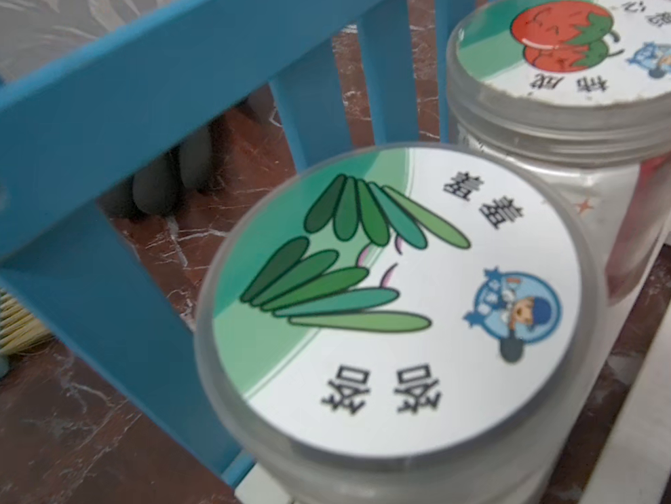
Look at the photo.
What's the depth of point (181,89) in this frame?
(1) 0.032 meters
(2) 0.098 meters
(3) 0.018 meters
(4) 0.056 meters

(2) 0.098 meters

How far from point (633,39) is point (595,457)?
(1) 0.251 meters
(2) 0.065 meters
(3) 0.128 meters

(3) 0.128 meters

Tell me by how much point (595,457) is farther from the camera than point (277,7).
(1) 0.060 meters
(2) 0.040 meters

(2) 0.040 meters

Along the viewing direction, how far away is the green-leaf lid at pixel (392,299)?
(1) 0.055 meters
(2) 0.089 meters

(2) 0.089 meters

